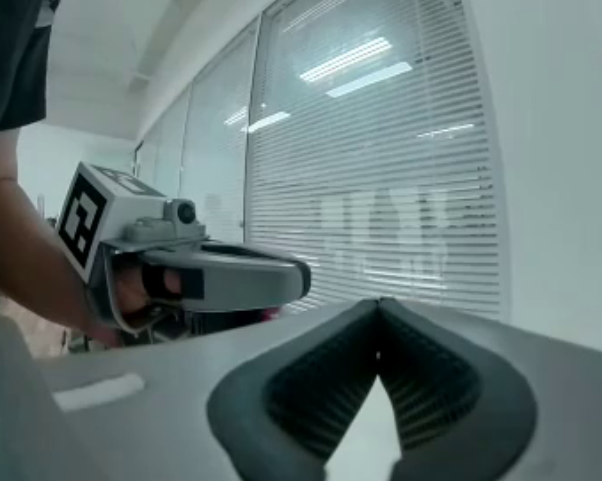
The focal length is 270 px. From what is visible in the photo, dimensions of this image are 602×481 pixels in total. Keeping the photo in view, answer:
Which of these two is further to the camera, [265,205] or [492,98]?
[265,205]

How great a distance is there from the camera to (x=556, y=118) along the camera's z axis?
1.167 feet

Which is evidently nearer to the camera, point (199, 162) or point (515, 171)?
point (515, 171)

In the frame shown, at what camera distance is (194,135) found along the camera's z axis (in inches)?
77.15

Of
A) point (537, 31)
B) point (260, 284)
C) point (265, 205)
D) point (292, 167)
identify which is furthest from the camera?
point (265, 205)

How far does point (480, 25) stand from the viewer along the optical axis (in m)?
0.43

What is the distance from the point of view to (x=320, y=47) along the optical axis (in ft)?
2.98

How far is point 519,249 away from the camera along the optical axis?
1.536 ft

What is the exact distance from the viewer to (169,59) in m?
2.71

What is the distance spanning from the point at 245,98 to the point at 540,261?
4.844ft

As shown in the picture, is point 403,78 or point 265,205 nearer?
point 403,78

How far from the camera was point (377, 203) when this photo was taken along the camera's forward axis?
766mm

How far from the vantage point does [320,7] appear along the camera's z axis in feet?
2.95

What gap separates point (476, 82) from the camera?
1.589 ft

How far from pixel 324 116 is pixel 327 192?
11.26 inches

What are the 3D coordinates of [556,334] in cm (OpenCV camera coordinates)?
(51.6, 24.6, 42.1)

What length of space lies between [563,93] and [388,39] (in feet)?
1.88

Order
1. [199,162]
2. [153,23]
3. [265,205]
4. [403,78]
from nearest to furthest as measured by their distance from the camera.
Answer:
[403,78] < [265,205] < [199,162] < [153,23]

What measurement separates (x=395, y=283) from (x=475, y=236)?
26.9cm

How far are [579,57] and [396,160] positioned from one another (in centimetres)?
54.7

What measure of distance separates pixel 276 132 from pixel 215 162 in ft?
2.08

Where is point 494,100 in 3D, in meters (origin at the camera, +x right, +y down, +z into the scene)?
(0.444, -0.313, 0.454)

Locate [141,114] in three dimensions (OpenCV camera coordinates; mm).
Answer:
(-2550, -1733, 3744)
